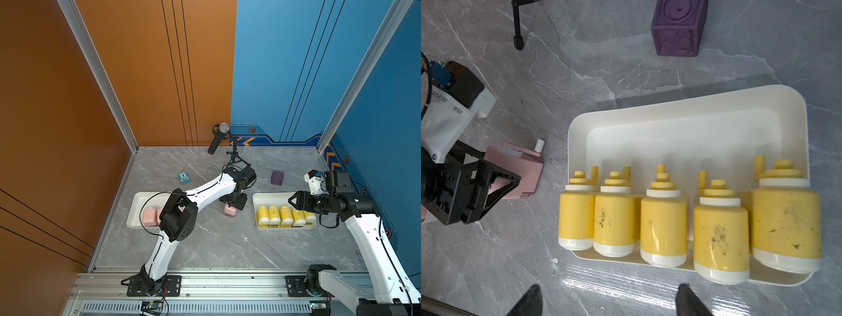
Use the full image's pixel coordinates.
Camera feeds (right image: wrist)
**Q: lateral offset of the dark purple cube near (678, 24) from the end effector's fingertips.**
7.7 cm right

**Distance the end effector must still advance to draw even with the dark purple cube near (678, 24)?**
23.0 cm

